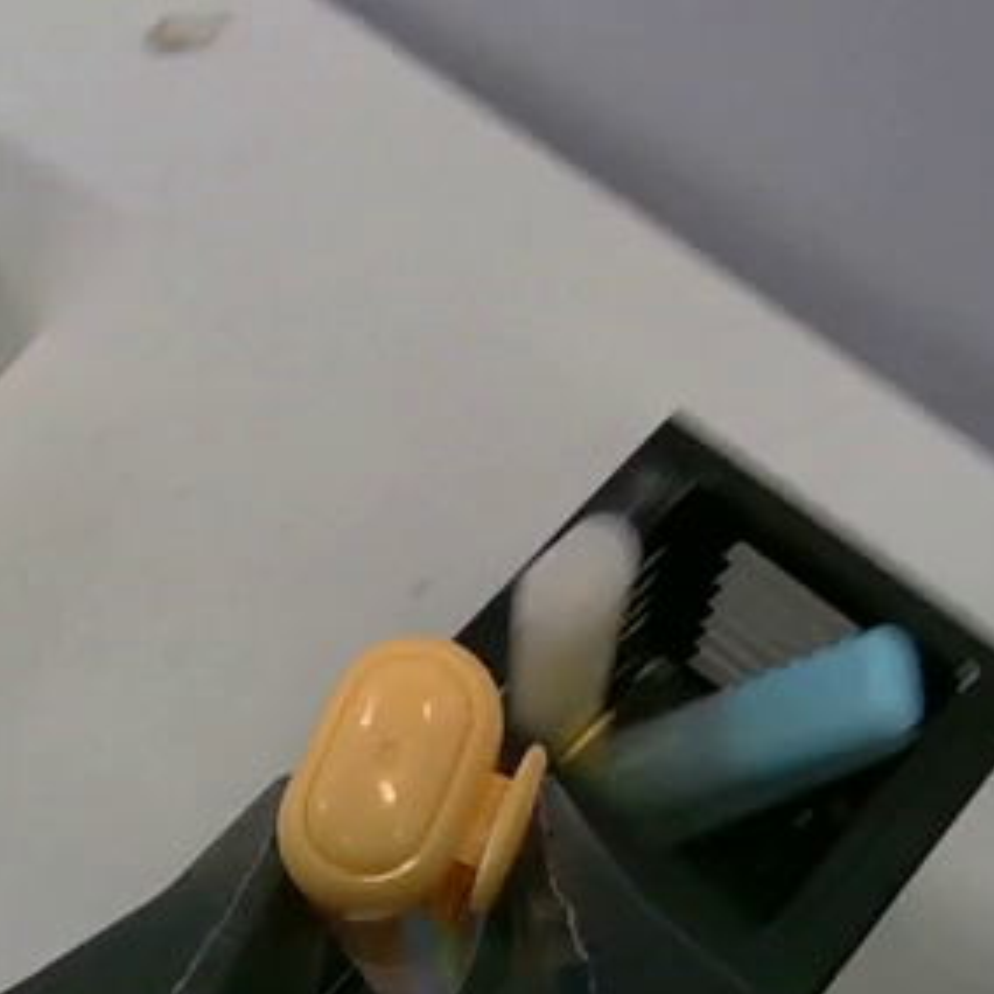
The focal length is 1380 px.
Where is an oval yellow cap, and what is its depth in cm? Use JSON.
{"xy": [400, 754], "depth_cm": 12.3}
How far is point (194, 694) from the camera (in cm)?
43.5
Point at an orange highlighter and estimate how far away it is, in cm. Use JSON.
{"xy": [400, 824], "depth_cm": 12.0}
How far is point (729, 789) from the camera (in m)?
0.304
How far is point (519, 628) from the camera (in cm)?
28.5
